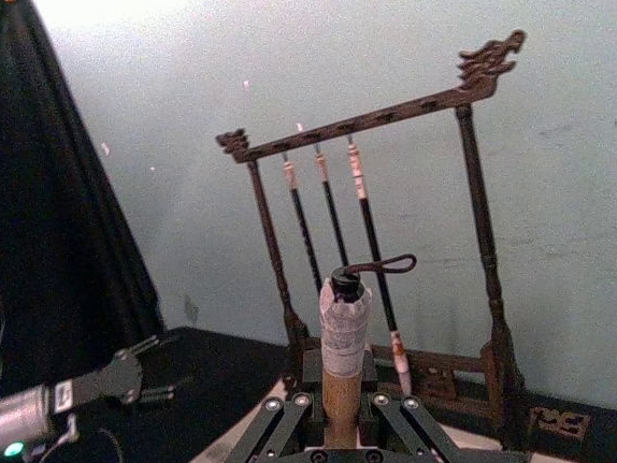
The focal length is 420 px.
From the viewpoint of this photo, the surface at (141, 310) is 106.2 centimeters away.
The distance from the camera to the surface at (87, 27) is 88.4 centimeters.
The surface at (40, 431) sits 44.8 centimeters from the camera.
